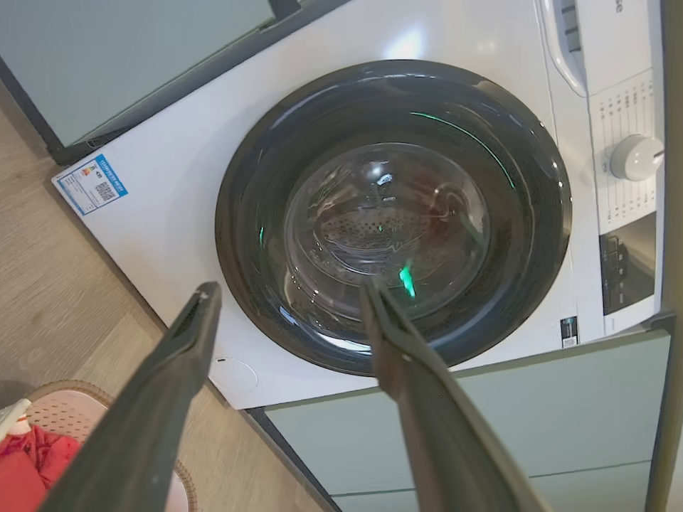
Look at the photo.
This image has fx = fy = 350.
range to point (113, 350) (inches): 22.1
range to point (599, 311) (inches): 23.1
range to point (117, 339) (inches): 22.5
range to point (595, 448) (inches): 31.9
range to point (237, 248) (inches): 20.1
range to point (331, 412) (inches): 30.7
